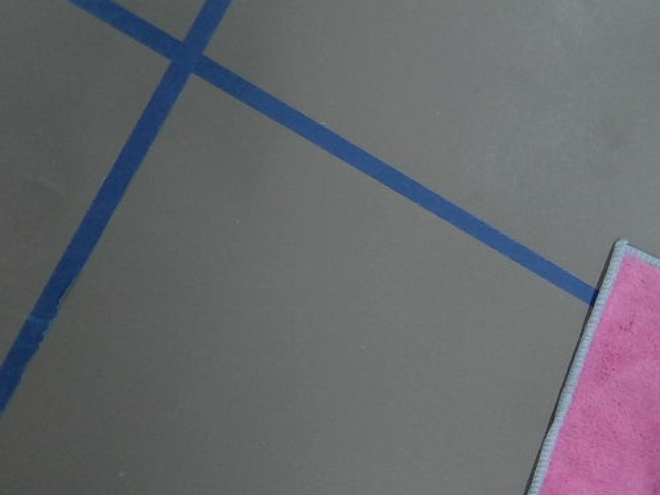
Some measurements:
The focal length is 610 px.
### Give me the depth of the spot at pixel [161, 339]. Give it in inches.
11.5

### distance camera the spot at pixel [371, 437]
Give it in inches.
12.5

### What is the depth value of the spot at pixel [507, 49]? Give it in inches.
13.1

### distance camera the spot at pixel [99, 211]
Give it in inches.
11.3

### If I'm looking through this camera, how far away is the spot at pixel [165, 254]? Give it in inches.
11.5

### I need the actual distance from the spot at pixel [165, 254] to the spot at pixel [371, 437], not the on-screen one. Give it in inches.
5.5

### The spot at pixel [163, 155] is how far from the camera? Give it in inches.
11.5

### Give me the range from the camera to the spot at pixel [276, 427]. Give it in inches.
12.0

